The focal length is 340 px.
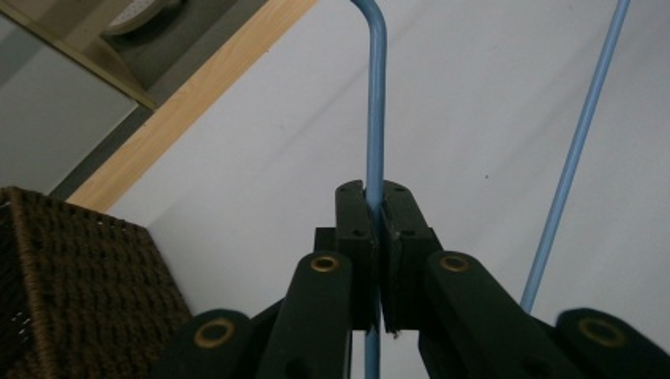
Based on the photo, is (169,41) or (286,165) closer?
(286,165)

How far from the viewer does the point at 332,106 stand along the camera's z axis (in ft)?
1.056

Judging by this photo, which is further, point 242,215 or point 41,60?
point 41,60

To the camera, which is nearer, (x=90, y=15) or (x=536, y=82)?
(x=536, y=82)

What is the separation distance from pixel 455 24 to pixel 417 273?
29.7 centimetres

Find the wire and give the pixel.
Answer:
[376, 101]

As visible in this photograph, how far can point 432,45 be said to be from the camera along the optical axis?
30.7 centimetres

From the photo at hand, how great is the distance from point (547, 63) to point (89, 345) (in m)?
0.366

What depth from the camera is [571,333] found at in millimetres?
55

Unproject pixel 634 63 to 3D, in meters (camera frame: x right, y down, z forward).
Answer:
(0.213, -0.089, 0.242)

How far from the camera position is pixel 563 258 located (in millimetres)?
216

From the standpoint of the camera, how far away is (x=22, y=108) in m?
1.084

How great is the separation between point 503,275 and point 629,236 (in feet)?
0.253

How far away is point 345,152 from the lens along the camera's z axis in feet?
0.982

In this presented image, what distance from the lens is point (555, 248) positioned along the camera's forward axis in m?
0.220

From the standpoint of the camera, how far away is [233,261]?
0.986ft

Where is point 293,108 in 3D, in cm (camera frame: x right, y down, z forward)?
(-4.2, -8.0, 33.7)

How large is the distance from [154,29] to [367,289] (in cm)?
187.3
